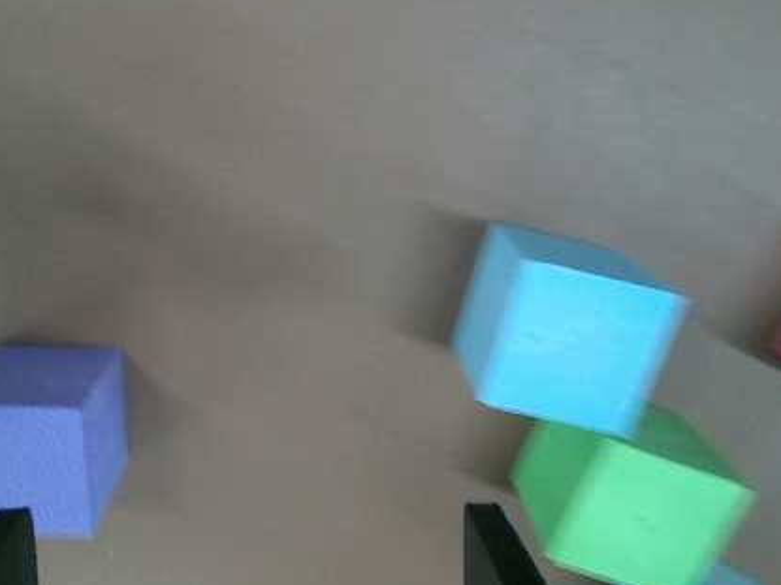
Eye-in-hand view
1. Do the gripper's fingertips sit within 10 centimetres of the purple block seen at x=32, y=437, measured in a straight line?
No.
2. Which way in the image, up or down, should the robot move the blue block seen at x=571, y=326 to put it at the green block seen at x=631, y=506?
Down.
3. Direction check: does moving the green block seen at x=631, y=506 to the purple block seen at x=32, y=437 mean going left or right in the image?
Left.
4. The blue block seen at x=571, y=326 stays where it is. Does the purple block seen at x=32, y=437 need to be moved left or right to reach it?
Right.
